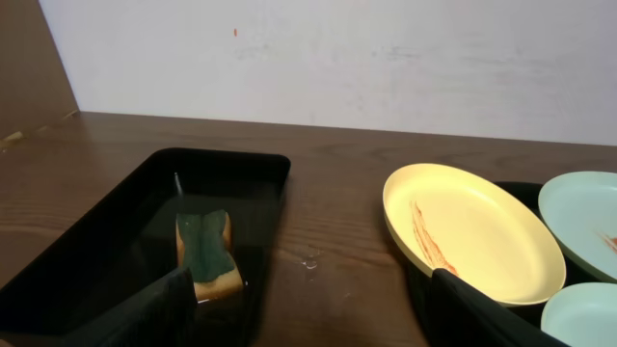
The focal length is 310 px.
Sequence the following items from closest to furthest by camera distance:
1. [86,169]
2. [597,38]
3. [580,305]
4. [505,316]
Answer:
1. [505,316]
2. [580,305]
3. [86,169]
4. [597,38]

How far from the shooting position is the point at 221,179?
433mm

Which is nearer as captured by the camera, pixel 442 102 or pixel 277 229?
pixel 277 229

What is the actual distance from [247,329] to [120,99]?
0.55m

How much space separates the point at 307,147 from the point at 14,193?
402mm

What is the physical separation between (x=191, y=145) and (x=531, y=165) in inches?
22.15

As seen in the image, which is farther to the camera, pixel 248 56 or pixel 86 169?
pixel 248 56

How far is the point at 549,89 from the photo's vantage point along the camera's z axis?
548mm

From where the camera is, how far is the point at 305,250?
1.085 feet

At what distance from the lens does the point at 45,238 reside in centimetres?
33.1

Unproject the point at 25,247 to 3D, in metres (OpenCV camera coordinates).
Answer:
(-0.295, 0.075, 0.320)

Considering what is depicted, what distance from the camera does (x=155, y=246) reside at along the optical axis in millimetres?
326

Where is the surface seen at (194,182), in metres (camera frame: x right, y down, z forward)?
(-0.159, 0.011, 0.427)

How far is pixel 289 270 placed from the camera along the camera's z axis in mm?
307

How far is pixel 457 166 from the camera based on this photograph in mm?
495

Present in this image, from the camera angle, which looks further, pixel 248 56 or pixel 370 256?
pixel 248 56

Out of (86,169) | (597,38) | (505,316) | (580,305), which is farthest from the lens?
(597,38)

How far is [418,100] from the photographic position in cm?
57.4

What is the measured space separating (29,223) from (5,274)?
0.255ft

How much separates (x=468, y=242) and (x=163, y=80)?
0.56 meters

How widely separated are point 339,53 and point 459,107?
0.796 ft

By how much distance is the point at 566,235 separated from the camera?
0.34 metres

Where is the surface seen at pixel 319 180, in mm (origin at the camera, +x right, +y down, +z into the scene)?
(12, 9, 446)
